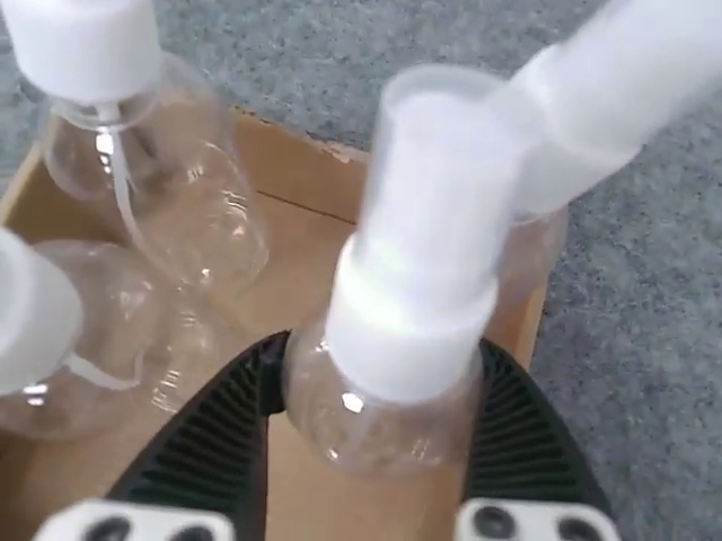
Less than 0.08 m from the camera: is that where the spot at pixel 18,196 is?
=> no
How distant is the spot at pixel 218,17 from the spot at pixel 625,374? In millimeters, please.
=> about 303 mm
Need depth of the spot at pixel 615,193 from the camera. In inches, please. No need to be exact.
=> about 11 in
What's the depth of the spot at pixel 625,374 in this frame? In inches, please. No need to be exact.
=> about 10 in
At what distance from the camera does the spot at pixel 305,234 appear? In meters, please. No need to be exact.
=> about 0.25 m
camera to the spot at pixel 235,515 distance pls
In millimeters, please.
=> about 81 mm
